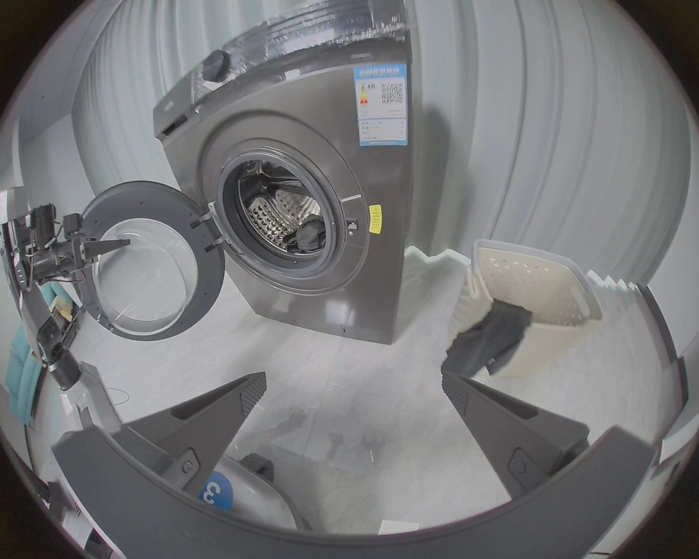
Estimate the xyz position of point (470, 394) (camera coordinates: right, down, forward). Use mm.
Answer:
(56, 54, 70)

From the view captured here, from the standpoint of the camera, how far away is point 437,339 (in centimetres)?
64.9

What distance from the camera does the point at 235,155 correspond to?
0.30 metres

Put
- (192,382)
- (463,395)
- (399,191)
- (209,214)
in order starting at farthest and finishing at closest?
(192,382) → (209,214) → (399,191) → (463,395)

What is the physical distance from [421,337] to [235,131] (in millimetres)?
799

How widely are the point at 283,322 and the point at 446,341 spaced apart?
0.66 m

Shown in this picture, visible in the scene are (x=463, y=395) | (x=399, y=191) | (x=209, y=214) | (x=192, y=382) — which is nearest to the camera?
(x=463, y=395)

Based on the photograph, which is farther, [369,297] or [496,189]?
[496,189]

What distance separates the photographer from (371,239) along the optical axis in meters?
0.35

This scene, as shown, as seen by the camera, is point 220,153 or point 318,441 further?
point 318,441

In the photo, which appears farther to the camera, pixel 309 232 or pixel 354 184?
pixel 309 232

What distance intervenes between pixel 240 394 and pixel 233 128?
16.36 inches

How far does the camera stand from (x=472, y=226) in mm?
809

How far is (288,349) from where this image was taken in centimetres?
68.0

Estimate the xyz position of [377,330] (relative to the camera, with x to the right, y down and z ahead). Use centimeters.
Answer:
(8.6, 16.7, 58.7)

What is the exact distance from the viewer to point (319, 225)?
540 millimetres

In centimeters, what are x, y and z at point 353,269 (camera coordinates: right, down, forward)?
(0.7, -2.2, 42.8)

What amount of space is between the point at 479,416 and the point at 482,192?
92.8 centimetres

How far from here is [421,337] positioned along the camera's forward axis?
66.2 centimetres

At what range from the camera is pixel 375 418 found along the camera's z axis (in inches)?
19.12

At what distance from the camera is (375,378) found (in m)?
0.58

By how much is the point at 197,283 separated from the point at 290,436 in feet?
1.77

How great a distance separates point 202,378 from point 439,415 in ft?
2.90
